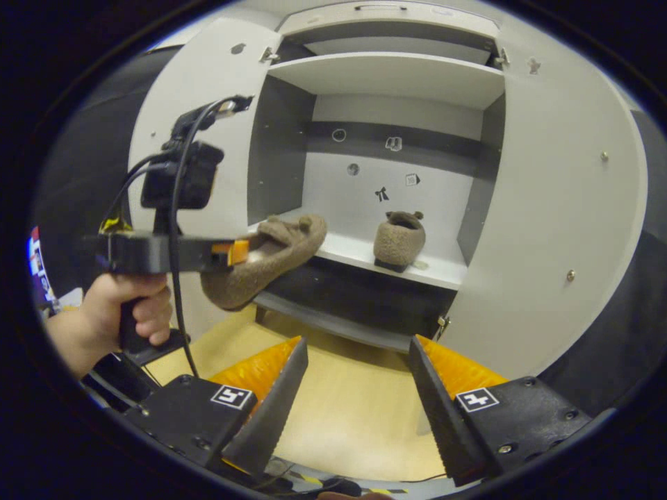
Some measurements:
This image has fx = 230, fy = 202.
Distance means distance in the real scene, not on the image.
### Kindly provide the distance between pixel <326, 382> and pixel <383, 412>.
15.7 cm.

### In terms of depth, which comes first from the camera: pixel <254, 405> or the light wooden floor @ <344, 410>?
Pixel <254, 405>.

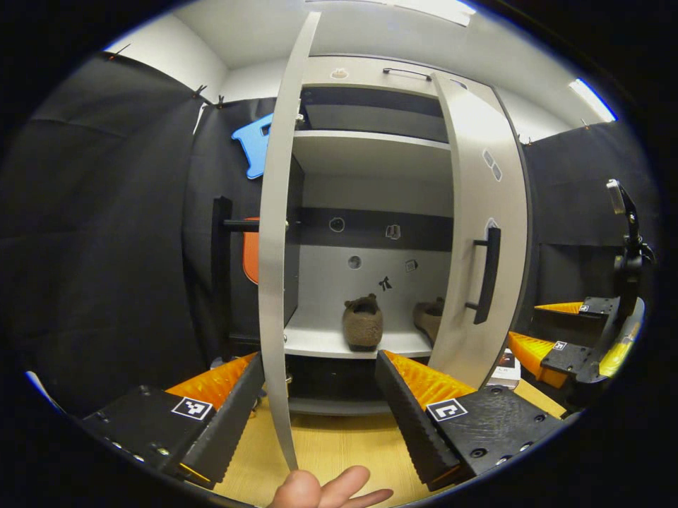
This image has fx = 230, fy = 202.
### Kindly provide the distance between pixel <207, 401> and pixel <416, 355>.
44.1 cm.

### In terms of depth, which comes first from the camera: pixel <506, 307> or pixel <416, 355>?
Pixel <506, 307>.

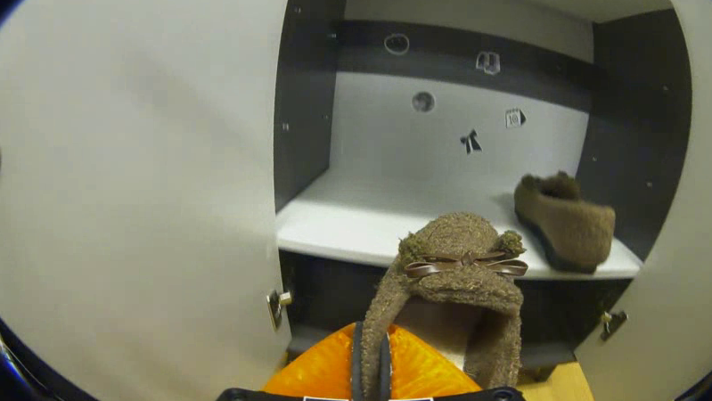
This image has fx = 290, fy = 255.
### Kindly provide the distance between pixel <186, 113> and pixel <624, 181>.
56.4 cm.

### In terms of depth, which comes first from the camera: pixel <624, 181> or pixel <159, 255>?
Pixel <159, 255>.

